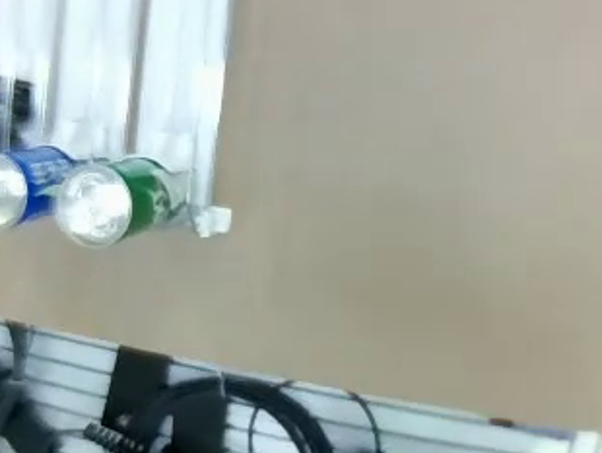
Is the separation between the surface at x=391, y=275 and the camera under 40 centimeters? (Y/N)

N

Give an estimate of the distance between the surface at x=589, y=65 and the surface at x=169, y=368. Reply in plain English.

About 51.3 centimeters, straight-line.

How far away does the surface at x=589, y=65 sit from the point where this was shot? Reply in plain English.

The surface at x=589, y=65 sits about 48.2 centimeters away.

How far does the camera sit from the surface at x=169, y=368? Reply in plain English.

About 73.9 centimeters from the camera.

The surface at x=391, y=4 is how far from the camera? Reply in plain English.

Estimated at 50.1 centimeters.

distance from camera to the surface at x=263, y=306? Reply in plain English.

Approximately 55.7 centimeters.

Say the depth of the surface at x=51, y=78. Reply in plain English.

Looks like 55.0 centimeters.

